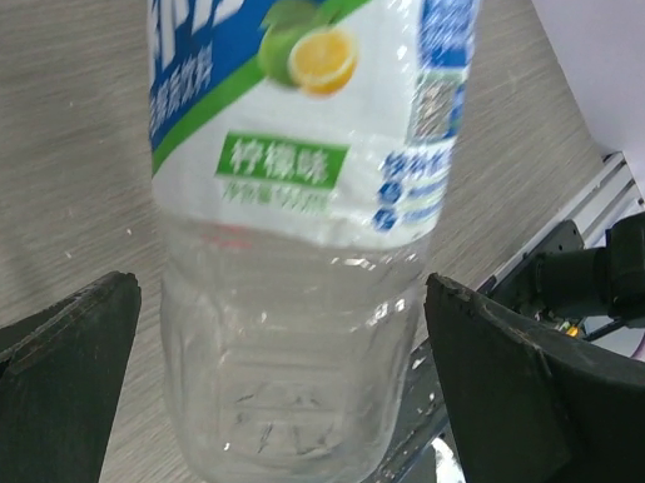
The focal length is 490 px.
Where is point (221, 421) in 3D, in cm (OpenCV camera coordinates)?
(-2.5, 4.5, 12.2)

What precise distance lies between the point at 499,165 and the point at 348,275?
44.2cm

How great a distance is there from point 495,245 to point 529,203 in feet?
0.282

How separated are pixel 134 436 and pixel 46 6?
241 millimetres

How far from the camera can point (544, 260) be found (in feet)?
1.591

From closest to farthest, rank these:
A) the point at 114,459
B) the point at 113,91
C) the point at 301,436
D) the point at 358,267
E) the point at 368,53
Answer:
the point at 368,53 < the point at 358,267 < the point at 301,436 < the point at 114,459 < the point at 113,91

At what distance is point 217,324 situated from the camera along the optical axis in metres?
0.111

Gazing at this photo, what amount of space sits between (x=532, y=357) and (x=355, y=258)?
0.037 m

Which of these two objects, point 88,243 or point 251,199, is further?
point 88,243

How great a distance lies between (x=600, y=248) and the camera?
1.466 ft

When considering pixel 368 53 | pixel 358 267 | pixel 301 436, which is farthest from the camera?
pixel 301 436

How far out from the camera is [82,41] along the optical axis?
10.69 inches

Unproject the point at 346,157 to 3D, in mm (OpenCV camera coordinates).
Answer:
(4, -15, 90)

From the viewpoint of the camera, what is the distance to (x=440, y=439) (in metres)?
0.377

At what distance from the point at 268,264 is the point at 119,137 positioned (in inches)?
8.39

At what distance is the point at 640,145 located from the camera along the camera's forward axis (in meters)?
0.678

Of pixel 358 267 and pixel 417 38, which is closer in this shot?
pixel 417 38

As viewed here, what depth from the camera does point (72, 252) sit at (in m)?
0.249

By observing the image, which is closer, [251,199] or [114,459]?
[251,199]

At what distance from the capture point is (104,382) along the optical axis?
0.123 m

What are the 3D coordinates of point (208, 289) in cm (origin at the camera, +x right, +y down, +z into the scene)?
(-2.5, 1.1, 10.7)

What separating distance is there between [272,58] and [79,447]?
0.094 meters

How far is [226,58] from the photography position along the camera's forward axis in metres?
0.083
